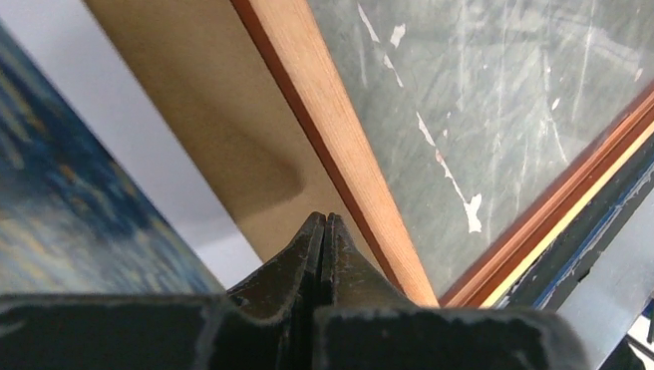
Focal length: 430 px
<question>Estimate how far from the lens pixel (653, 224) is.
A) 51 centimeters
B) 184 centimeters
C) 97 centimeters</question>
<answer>A</answer>
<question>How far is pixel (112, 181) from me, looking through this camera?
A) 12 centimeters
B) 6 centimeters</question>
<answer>A</answer>
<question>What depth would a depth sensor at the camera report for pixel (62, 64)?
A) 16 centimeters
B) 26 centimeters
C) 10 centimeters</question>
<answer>C</answer>
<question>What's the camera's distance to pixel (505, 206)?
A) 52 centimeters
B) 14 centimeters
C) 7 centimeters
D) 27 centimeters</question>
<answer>D</answer>
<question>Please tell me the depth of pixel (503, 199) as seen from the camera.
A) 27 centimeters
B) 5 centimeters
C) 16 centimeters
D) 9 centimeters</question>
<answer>A</answer>
